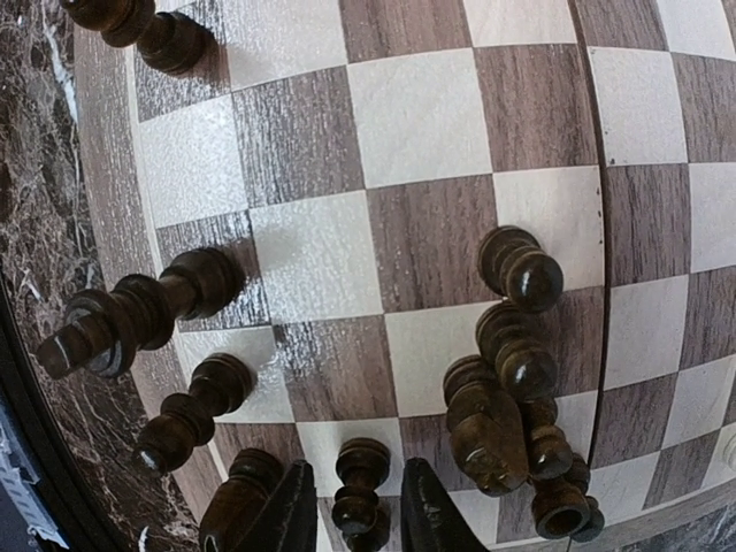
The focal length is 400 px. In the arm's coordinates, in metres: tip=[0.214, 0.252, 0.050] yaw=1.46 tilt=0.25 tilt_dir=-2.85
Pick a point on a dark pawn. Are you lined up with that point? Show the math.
Dark pawn: pixel (518, 270)
Spot straight below the gripper: (358, 477)
Error right in the picture ≈ 0.030 m
Error up in the picture ≈ 0.058 m
Picture right, in the arm's axes = (cos(yaw), sin(yaw)) = (cos(1.46), sin(1.46)) = (0.111, 0.994)
Picture up, in the arm's axes = (-sin(yaw), cos(yaw)) = (-0.994, 0.111)
Move = error right × picture right + error up × picture up = 0.030 × (0.111, 0.994) + 0.058 × (-0.994, 0.111) = (-0.054, 0.036) m
New position = tip + move = (0.214, 0.252) + (-0.054, 0.036) = (0.160, 0.288) m
Distance to move = √((-0.054)² + 0.036²) = 0.065 m
Lined up (within 0.02 m)? 0.065 ≥ 0.02, so no
